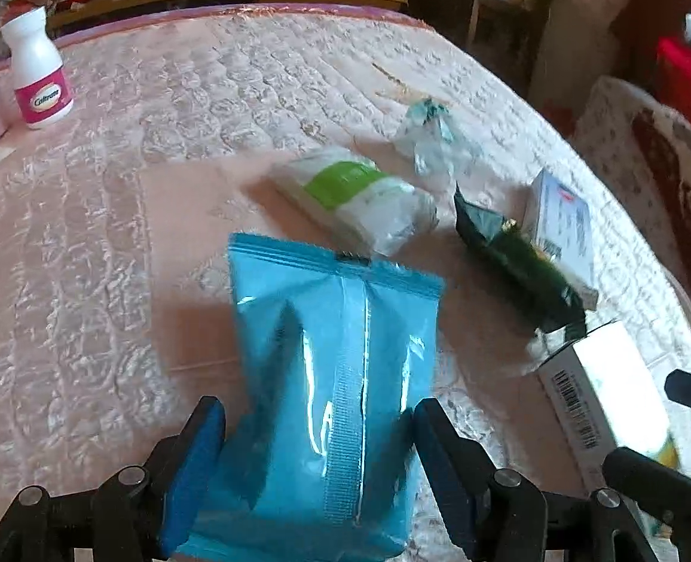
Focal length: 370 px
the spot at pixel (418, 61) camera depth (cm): 38.5
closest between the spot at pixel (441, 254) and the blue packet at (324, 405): blue packet at (324, 405)
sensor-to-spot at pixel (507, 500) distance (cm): 6.4
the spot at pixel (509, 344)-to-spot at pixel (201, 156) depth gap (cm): 4.3
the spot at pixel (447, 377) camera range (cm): 14.8
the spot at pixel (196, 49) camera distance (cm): 32.8
